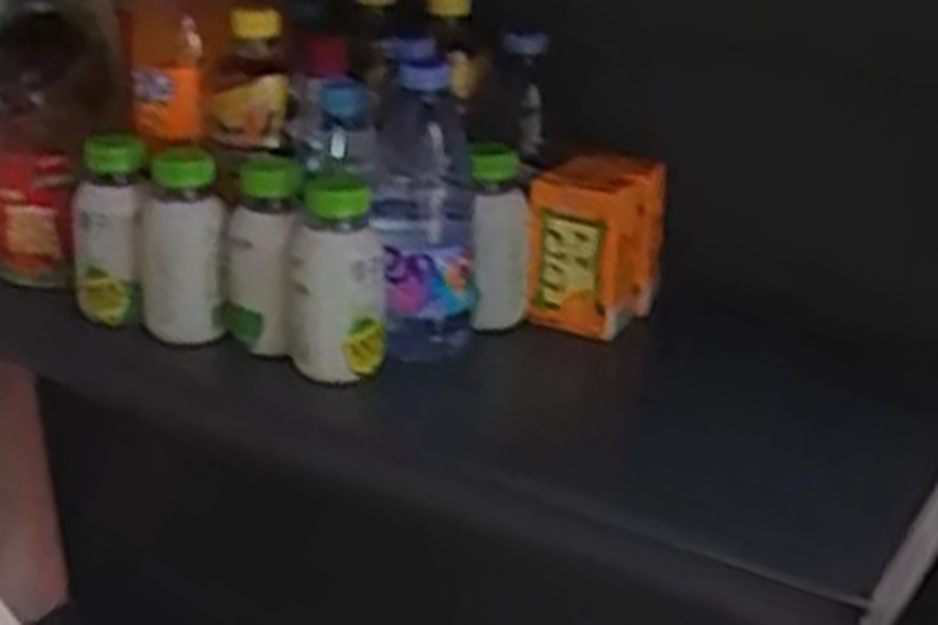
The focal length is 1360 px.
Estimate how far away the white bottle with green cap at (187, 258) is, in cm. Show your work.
Endpoints: (182, 145), (182, 345)
True span ≈ 13.3 cm
Span in pixels = 345 - 145 = 200 px
Distance from the camera = focal length * true span / span in pixels = 1360 * 13.3 / 200 = 90.4 cm
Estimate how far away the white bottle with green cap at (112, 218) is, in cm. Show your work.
Endpoints: (111, 132), (104, 325)
True span ≈ 13.2 cm
Span in pixels = sqrt((111 - 104)^2 + (325 - 132)^2) = 193 px
Distance from the camera = focal length * true span / span in pixels = 1360 * 13.2 / 193 = 93.0 cm
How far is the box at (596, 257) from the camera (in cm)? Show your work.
Endpoints: (596, 153), (596, 339)
True span ≈ 13.2 cm
Span in pixels = 339 - 153 = 186 px
Distance from the camera = focal length * true span / span in pixels = 1360 * 13.2 / 186 = 96.5 cm
